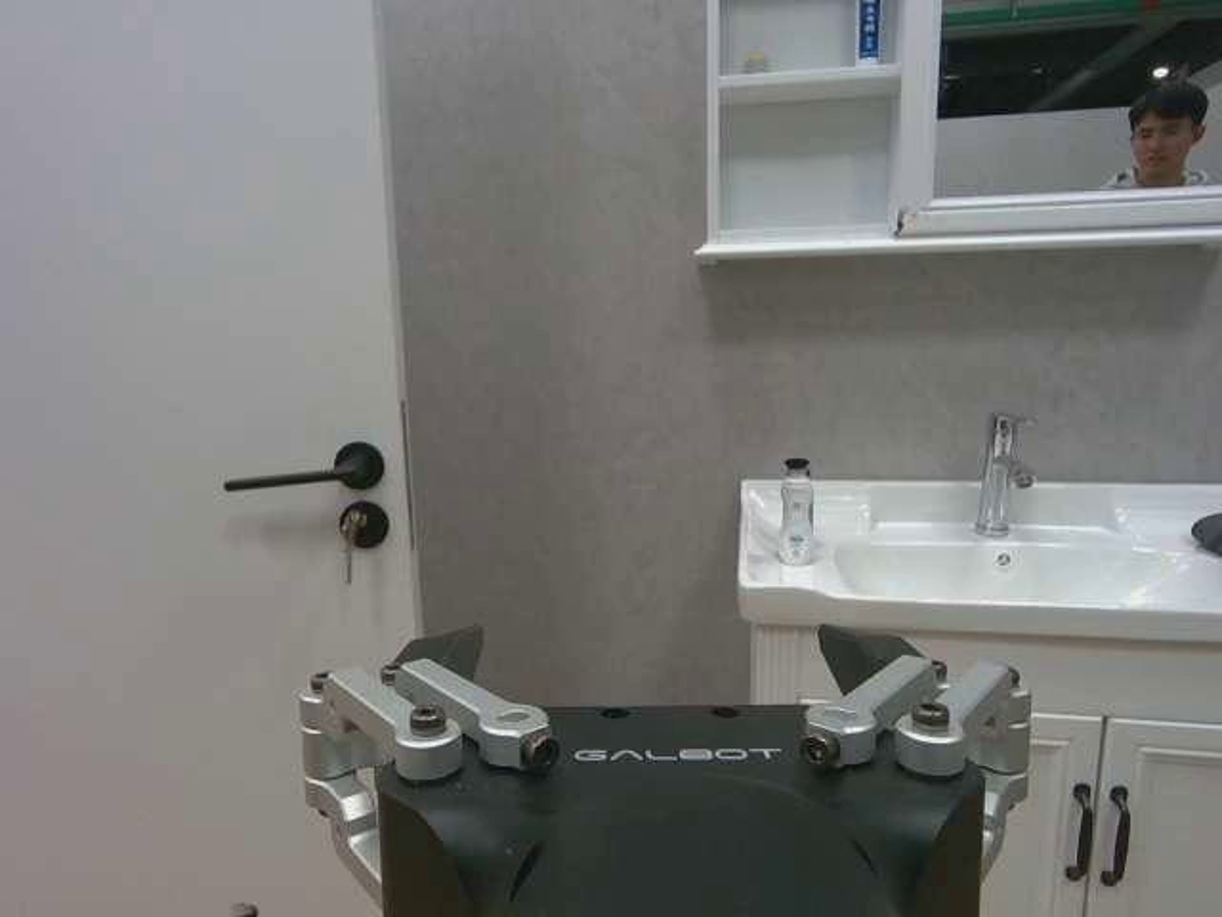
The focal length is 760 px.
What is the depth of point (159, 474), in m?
0.834
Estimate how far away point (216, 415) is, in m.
0.814
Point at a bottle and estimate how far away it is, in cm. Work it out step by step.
Location: (795, 549)
Endpoints: (796, 459), (796, 564)
Apparent span = 564 - 459 = 105 px
Actual span ~ 14.6 cm
Depth = focal length * actual span / apparent span = 760 * 14.6 / 105 = 105.7 cm
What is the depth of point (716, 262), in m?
1.232
